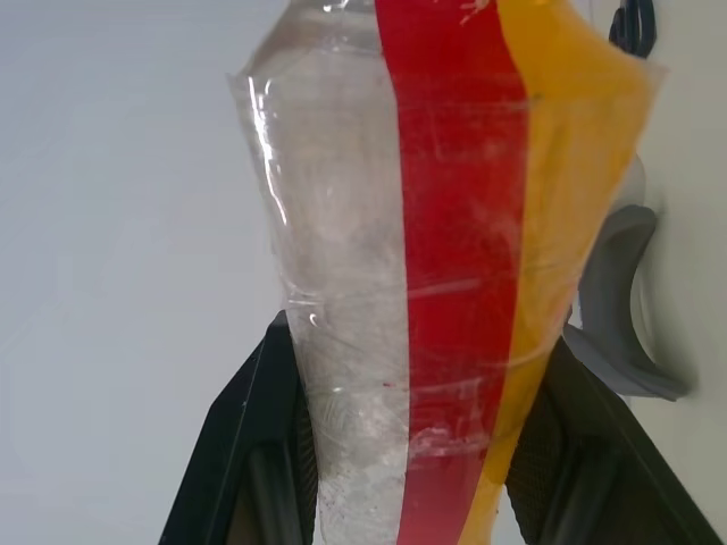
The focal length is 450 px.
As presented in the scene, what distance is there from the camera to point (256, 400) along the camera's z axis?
63 mm

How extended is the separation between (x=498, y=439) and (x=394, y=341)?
24mm

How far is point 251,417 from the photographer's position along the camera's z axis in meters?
0.062

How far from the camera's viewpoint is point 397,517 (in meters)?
0.077

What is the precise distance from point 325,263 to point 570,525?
0.170 feet

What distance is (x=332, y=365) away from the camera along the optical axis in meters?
0.066

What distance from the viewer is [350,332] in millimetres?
63

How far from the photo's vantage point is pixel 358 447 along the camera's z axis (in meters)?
0.071

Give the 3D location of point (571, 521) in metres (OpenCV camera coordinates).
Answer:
(0.030, 0.036, 0.064)

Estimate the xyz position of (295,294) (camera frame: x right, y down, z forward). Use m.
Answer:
(-0.010, 0.003, 0.066)

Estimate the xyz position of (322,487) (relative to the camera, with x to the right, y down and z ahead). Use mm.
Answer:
(-7, 37, 78)

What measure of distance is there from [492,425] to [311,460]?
29 mm

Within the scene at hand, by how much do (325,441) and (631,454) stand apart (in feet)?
0.146

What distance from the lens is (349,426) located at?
0.070 m

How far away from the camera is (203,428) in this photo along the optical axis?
0.206ft

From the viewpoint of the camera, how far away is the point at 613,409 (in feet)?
0.209

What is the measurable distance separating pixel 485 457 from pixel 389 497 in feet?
0.059

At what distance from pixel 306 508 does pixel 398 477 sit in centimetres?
1.6
